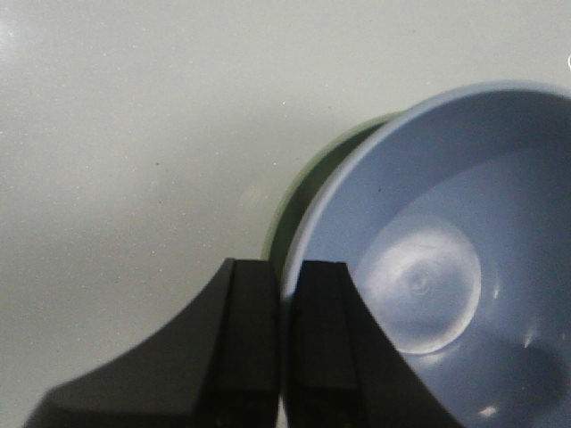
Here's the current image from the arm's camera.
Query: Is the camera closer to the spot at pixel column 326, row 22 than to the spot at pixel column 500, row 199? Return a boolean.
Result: false
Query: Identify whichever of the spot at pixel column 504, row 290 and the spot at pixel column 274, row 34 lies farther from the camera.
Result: the spot at pixel column 274, row 34
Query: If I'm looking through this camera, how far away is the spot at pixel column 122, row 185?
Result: 20.1 cm
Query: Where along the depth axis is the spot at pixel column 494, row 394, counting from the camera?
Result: 16.1 cm
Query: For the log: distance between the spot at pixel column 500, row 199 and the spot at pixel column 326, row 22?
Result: 12.1 cm
